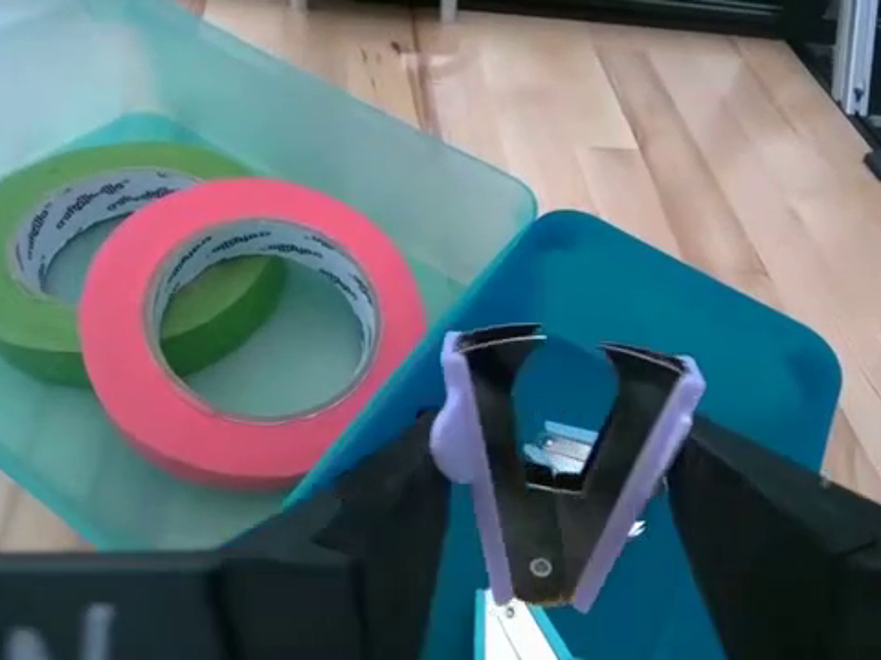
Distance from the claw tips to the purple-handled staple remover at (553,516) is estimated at 0.020 meters.
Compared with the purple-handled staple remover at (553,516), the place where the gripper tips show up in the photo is higher.
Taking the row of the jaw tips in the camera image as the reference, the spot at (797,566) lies below it.
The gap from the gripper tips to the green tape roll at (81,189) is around 0.261 meters.
